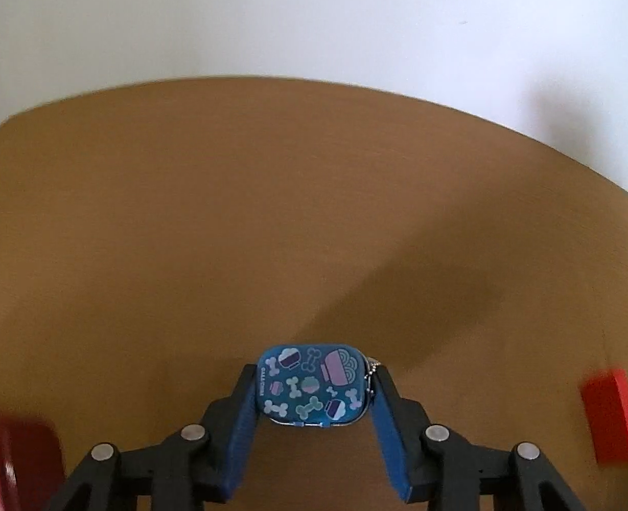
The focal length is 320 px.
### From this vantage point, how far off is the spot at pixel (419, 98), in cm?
27.4

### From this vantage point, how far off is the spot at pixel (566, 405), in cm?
12.5

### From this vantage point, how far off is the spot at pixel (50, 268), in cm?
16.1

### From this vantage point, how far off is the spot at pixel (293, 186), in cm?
19.3

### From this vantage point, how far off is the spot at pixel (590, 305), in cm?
16.1

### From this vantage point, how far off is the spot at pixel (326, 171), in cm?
19.9

